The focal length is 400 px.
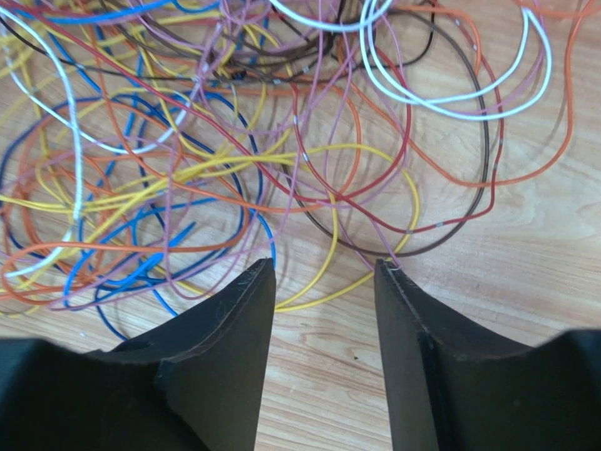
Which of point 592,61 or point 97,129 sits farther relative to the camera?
point 97,129

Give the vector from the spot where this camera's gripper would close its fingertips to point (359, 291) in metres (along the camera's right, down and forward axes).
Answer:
(0.021, 0.017, 0.053)

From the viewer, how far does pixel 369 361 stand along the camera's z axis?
0.665 feet

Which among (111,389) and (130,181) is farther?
(130,181)

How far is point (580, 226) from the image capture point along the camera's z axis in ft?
0.612

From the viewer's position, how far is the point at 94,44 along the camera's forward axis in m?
0.207

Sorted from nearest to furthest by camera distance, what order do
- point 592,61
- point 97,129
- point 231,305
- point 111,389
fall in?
point 111,389, point 231,305, point 592,61, point 97,129

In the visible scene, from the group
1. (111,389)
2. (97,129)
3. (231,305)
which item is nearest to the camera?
(111,389)

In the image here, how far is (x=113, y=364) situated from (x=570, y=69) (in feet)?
0.733

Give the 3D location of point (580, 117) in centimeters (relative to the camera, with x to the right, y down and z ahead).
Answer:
(13.5, -5.2, 18.5)

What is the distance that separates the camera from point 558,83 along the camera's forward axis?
185 millimetres

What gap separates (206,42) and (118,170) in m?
0.080

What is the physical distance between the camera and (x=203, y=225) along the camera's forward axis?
211 millimetres

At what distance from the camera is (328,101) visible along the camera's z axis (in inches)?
7.83

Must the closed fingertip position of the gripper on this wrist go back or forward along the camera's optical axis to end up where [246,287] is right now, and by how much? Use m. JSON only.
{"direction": "back", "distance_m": 0.034}

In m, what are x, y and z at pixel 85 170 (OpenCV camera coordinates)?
(-0.113, -0.029, 0.218)

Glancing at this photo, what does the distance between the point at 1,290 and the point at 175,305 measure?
9.7 cm

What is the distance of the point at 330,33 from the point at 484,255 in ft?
0.426

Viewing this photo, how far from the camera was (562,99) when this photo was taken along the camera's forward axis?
18.6 cm

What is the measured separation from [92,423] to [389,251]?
0.170 meters

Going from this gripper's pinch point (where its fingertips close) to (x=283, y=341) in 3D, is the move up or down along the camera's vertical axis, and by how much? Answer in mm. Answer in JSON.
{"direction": "down", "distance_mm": 43}

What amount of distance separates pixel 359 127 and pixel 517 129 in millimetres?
77

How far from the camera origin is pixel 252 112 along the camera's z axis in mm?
203

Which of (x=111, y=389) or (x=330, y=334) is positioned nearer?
(x=111, y=389)

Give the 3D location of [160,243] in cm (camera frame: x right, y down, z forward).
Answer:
(-7.2, 0.9, 21.3)

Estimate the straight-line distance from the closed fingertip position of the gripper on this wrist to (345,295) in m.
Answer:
0.059

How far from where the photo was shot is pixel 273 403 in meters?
0.210
